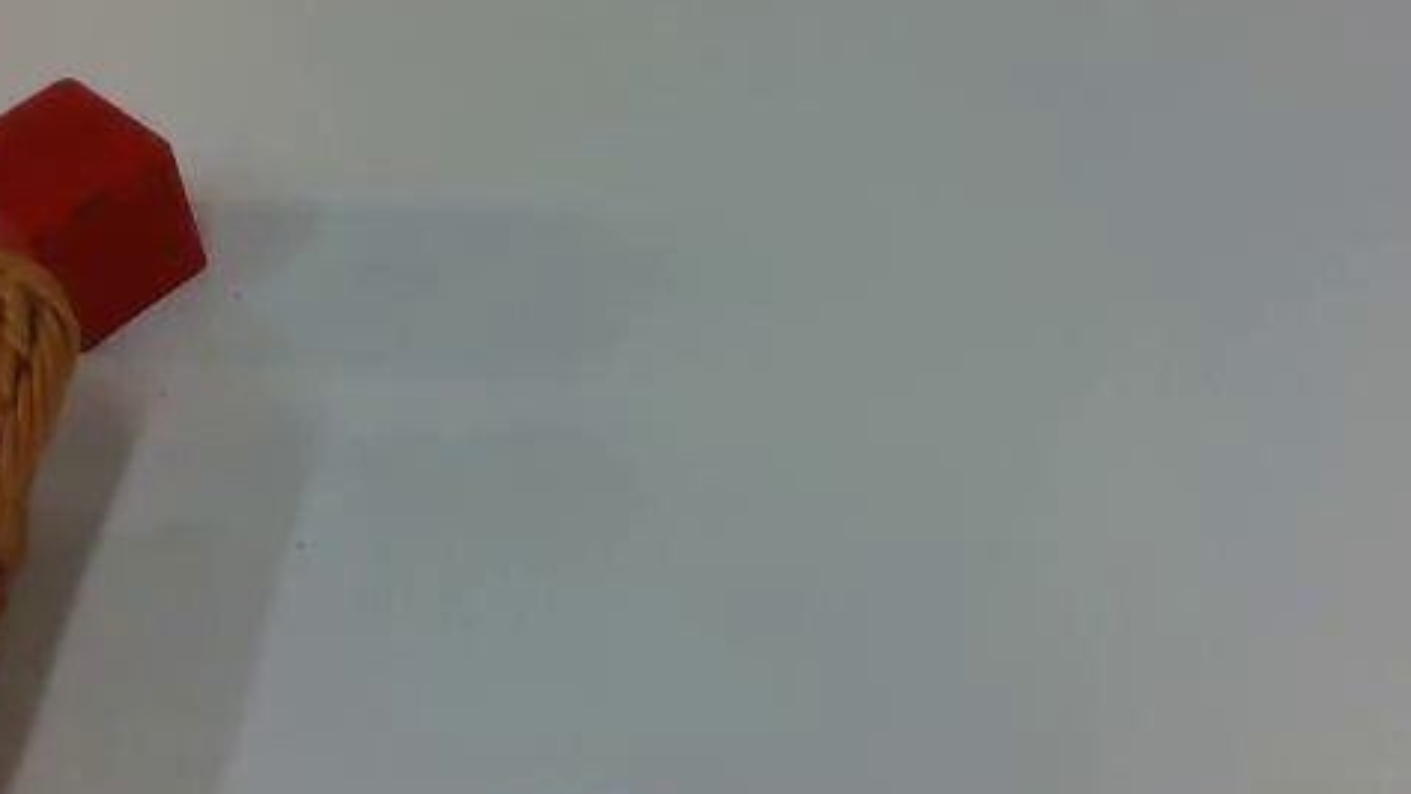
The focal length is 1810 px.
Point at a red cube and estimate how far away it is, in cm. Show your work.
Pixel: (70, 186)
Edge pixels: (10, 111), (147, 306)
Apparent span = √((147 - 10)² + (306 - 111)²) = 238 px
Physical span ≈ 6.7 cm
Distance from the camera = focal length · physical span / apparent span = 1810 · 6.7 / 238 = 51.0 cm
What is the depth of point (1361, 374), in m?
0.518
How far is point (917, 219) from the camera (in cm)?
56.5
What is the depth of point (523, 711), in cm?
45.3
